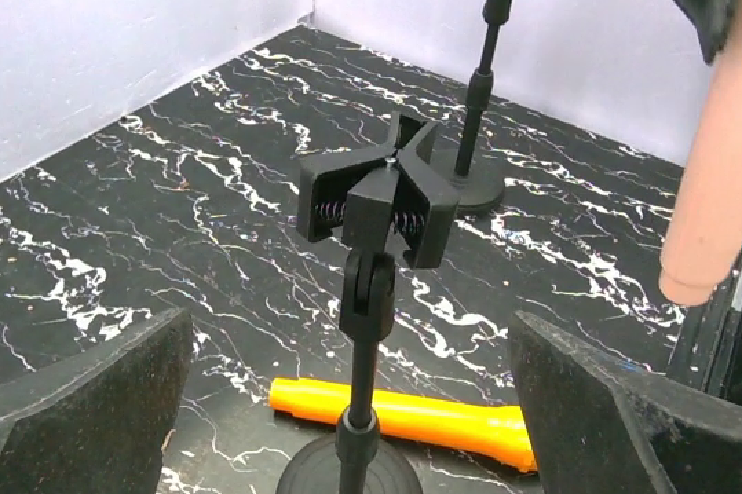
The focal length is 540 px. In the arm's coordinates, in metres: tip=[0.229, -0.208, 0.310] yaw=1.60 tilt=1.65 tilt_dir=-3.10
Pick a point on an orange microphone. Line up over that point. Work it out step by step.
Orange microphone: pixel (493, 432)
Spot straight below the gripper: below the picture
Gap right in the picture ~ 0.117 m
Gap up in the picture ~ 0.096 m
Picture right, in the arm's axes = (cos(yaw), sin(yaw)) = (cos(1.60), sin(1.60)) = (-0.029, 1.000)
Picture up, in the arm's axes = (-sin(yaw), cos(yaw)) = (-1.000, -0.029)
Move = gap right * picture right + gap up * picture up = 0.117 * (-0.029, 1.000) + 0.096 * (-1.000, -0.029) = (-0.099, 0.114) m
Target = tip + move = (0.229, -0.208) + (-0.099, 0.114) = (0.130, -0.094) m
Distance to move = sqrt((-0.099)**2 + 0.114**2) = 0.151 m
Lined up before moving (within 0.02 m)? 0.151 >= 0.02, so no
